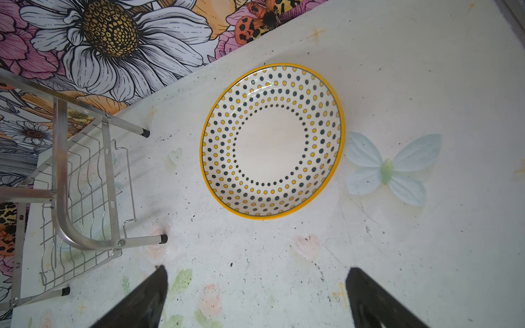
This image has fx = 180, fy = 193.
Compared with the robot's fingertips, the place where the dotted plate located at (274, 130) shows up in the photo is higher.
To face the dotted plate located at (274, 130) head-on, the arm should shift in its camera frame up.
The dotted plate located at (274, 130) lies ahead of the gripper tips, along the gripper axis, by 210 millimetres.
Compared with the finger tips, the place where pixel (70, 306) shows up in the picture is lower.
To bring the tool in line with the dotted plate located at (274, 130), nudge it right.
